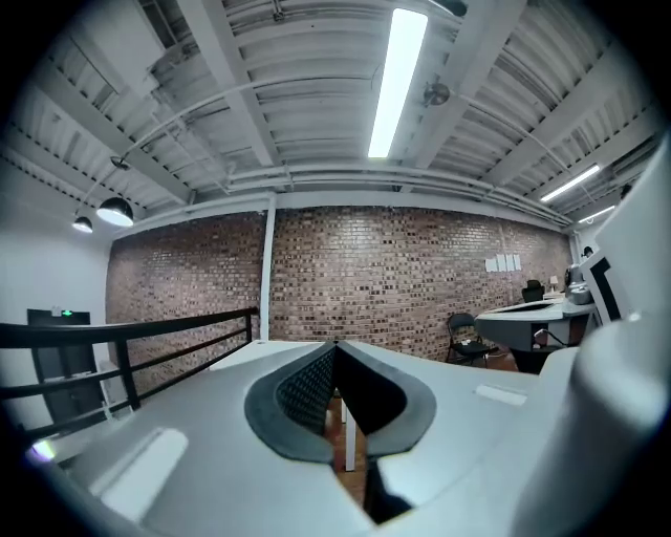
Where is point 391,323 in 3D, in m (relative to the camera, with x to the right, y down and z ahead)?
(0.705, 0.726, 1.908)

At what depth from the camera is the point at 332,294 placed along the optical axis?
6.455 ft

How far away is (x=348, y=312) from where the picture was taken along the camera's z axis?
6.338 ft

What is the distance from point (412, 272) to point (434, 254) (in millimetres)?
459

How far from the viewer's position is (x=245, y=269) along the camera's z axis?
2.010 meters

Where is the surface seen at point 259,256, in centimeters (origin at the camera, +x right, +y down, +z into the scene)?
(-105.5, -14.6, 204.1)

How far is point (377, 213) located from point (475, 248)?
1.736 m

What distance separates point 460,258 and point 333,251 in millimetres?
1931

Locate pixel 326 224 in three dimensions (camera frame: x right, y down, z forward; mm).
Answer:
(-136, -576, 2117)

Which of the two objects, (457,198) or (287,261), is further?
(457,198)

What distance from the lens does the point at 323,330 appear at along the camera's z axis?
188.9 cm

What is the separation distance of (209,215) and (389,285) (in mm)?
2992

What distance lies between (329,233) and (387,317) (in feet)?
4.382

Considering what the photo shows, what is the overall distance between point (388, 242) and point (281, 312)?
168.2 cm

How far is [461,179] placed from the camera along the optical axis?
166.2cm

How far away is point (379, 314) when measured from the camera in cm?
192.9

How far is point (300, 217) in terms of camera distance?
7.002 ft

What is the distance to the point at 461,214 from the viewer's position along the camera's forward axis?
2.182m

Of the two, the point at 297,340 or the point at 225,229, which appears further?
the point at 225,229

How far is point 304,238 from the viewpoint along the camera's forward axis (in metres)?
2.084

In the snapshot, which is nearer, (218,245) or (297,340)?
(297,340)
